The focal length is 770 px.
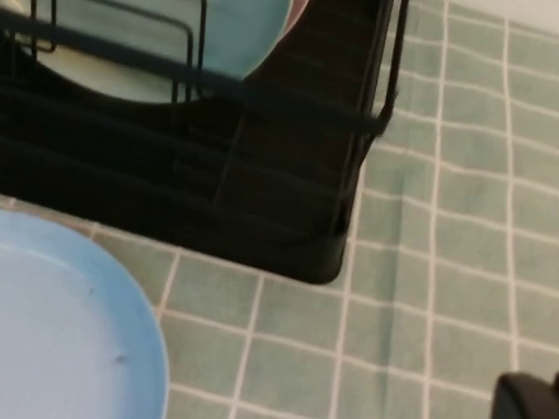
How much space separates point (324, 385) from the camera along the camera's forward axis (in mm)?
392

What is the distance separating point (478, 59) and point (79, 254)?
0.326 m

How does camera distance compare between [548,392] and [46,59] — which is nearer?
[548,392]

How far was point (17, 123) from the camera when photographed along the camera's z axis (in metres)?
0.431

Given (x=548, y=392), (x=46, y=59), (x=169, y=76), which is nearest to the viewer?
(x=548, y=392)

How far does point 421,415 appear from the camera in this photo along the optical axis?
0.395 metres

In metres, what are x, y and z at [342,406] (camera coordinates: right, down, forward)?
(0.031, 0.099, 0.387)

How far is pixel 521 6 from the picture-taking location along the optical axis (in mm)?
588

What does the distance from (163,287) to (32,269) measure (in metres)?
0.068

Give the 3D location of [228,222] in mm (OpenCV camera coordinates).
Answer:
(-27, 7, 407)

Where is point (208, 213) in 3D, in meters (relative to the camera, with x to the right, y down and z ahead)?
(-0.038, 0.002, 0.407)

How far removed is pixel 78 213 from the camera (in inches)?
16.43

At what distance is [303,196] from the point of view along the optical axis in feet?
1.444

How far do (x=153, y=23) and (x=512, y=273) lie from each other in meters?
0.252

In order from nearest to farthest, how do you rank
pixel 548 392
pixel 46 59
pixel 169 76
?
pixel 548 392
pixel 169 76
pixel 46 59

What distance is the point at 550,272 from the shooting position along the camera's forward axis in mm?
467

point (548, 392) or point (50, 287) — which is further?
point (50, 287)

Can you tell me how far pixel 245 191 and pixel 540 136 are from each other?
0.725 ft

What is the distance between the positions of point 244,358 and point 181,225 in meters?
0.080

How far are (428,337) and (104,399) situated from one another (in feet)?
0.578

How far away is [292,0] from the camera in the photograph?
0.398m

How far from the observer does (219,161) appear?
0.444m
